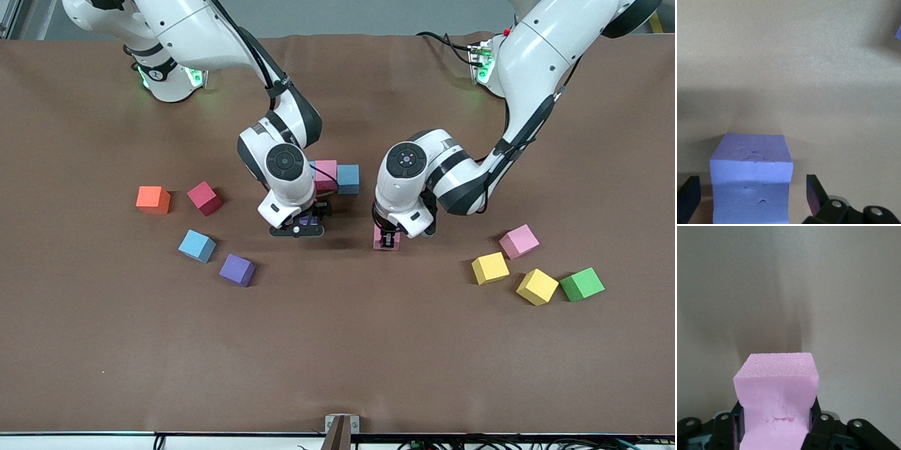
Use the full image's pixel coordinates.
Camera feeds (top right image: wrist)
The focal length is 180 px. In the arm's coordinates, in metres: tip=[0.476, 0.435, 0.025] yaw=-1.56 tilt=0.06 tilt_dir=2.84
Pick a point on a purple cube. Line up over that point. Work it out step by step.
Purple cube: pixel (751, 179)
Where the gripper would land: (753, 178)
Error right in the picture: about 0.002 m
Error up in the picture: about 0.020 m
Picture right, in the arm's axes = (cos(yaw), sin(yaw)) = (cos(-1.56), sin(-1.56)) = (0.011, -1.000)
Picture up, in the arm's axes = (-sin(yaw), cos(yaw)) = (1.000, 0.011)
Move = error right * picture right + error up * picture up = 0.002 * (0.011, -1.000) + 0.020 * (1.000, 0.011) = (0.020, -0.002) m
Target = tip + move = (0.476, 0.435) + (0.020, -0.002) = (0.496, 0.433) m
Length of the move = sqrt(0.020^2 + (-0.002)^2) = 0.02010 m
Lined up before moving (within 0.02 m)? 0.02010 >= 0.02, so no
